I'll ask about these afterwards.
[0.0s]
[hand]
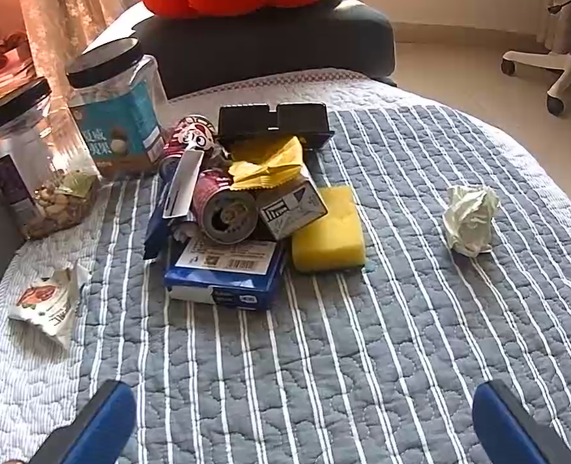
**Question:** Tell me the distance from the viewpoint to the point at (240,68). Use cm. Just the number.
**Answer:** 61.4

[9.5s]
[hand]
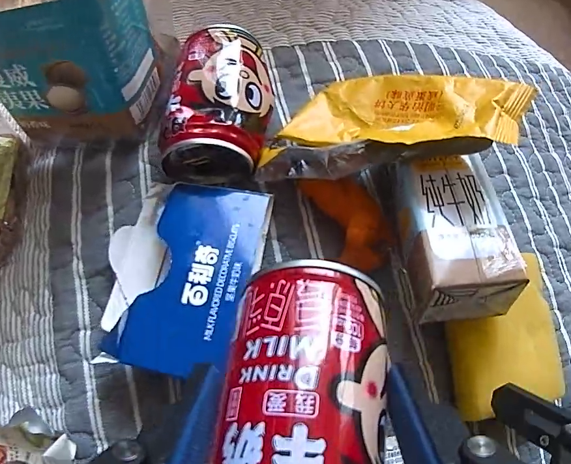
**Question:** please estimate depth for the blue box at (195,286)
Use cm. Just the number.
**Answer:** 16.3

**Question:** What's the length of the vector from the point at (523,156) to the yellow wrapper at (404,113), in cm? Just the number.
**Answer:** 13.4

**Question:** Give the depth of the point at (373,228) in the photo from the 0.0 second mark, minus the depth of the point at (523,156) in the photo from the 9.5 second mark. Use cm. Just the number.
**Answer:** 11.7

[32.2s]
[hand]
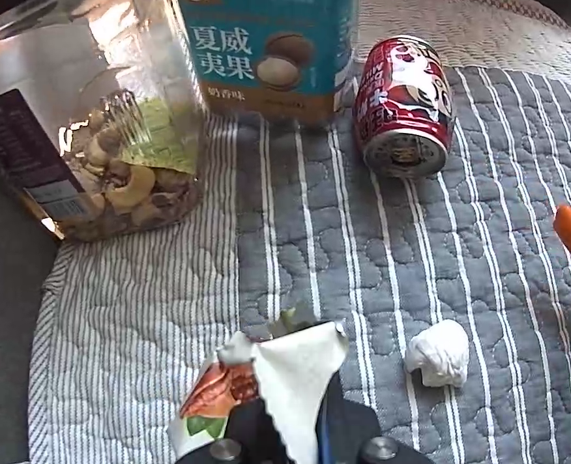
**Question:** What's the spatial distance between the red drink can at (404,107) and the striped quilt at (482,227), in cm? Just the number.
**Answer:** 8.6

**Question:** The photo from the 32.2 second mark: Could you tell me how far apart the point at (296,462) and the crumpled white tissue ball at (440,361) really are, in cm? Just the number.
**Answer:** 11.6

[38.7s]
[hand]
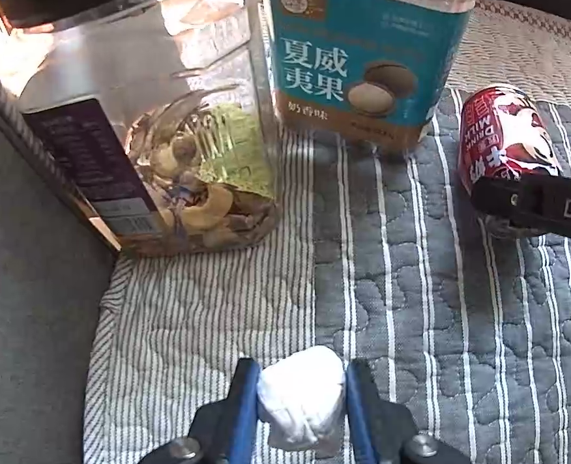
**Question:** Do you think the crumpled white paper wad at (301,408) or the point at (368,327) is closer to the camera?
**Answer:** crumpled white paper wad at (301,408)

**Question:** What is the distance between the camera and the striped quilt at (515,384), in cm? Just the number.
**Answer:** 18.2

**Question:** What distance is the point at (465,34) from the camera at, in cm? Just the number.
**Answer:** 29.1

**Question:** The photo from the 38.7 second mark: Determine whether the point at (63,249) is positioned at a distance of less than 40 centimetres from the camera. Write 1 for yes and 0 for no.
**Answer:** 1

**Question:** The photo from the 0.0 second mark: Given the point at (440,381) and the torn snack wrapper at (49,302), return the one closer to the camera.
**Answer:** point at (440,381)

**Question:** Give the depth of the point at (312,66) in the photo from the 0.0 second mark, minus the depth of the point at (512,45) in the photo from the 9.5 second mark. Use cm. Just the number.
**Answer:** 31.7

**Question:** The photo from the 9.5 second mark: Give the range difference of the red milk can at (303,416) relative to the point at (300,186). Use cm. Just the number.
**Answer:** -12.5

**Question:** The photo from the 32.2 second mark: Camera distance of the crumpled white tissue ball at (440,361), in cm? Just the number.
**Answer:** 16.8

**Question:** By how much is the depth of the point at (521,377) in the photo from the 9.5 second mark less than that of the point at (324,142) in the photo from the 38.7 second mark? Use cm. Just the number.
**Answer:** 7.9

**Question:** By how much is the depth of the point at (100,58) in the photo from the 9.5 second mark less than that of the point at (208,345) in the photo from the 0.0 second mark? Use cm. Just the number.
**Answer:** 14.2

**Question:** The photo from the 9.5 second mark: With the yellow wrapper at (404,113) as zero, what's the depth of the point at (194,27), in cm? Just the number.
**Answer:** 7.7

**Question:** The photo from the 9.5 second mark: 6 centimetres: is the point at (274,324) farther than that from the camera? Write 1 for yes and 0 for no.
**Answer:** 1

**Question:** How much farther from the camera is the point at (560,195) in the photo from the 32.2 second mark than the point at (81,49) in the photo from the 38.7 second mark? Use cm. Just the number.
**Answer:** 12.4

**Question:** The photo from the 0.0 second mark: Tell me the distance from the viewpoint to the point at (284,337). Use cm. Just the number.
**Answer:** 29.7

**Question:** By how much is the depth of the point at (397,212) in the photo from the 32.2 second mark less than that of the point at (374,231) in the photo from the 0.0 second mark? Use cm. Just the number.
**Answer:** 14.7

